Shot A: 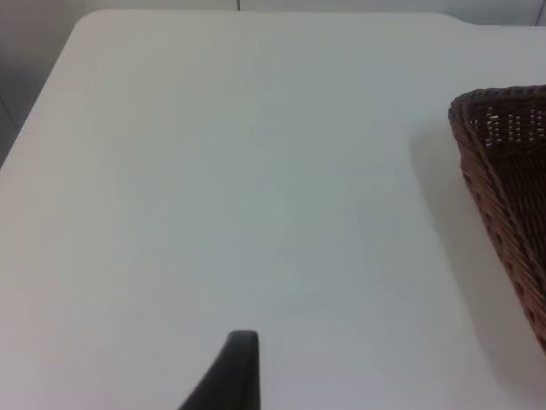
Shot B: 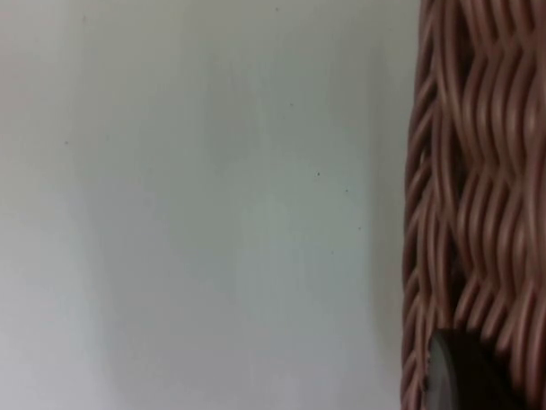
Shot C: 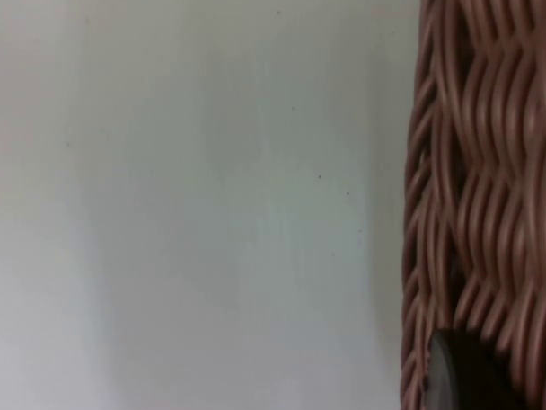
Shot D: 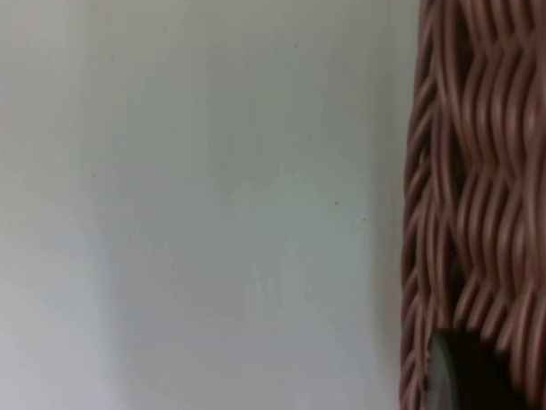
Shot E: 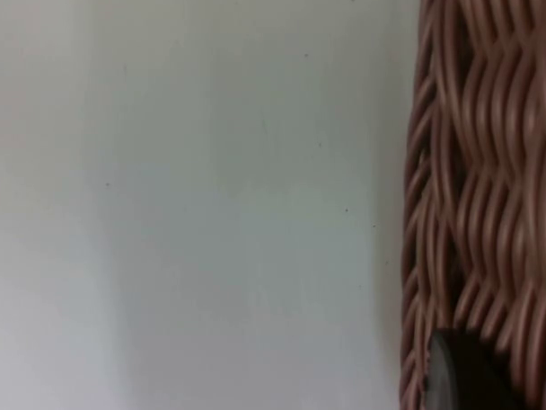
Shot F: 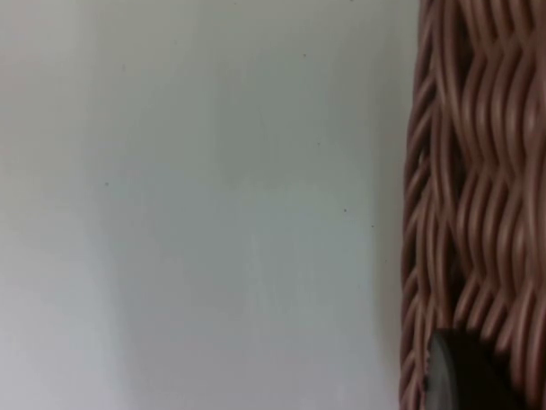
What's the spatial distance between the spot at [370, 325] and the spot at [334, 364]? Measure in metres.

I get 0.023 m.

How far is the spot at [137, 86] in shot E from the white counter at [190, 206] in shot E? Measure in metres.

Just about 0.049 m.

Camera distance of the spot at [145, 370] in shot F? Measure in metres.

The depth is 0.220 m.

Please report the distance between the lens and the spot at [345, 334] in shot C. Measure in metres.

Maybe 0.251 m.

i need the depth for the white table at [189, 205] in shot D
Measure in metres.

0.216 m or so.

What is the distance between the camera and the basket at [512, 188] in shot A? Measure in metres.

That's 0.517 m.

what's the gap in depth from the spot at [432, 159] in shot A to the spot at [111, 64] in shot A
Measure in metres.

0.112 m farther.

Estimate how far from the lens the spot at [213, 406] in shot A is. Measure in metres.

The spot at [213, 406] in shot A sits about 0.114 m away.

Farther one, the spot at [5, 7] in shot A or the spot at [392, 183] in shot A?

The spot at [5, 7] in shot A, by depth.

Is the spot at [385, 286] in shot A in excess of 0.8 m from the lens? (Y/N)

N

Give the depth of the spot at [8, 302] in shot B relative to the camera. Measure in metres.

Around 0.199 m.

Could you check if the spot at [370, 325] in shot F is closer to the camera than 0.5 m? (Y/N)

Y

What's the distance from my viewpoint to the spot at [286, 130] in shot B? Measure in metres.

0.223 m from the camera.

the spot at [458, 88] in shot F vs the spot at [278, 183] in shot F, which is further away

It's the spot at [278, 183] in shot F.

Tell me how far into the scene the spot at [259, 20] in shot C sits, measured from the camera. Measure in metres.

I'd estimate 0.211 m.

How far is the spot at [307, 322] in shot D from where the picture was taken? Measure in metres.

Around 0.240 m.

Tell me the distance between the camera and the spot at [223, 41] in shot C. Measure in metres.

Looks like 0.207 m.

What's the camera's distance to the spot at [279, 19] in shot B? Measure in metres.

Around 0.213 m.

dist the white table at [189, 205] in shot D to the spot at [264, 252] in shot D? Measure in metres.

approx 0.037 m

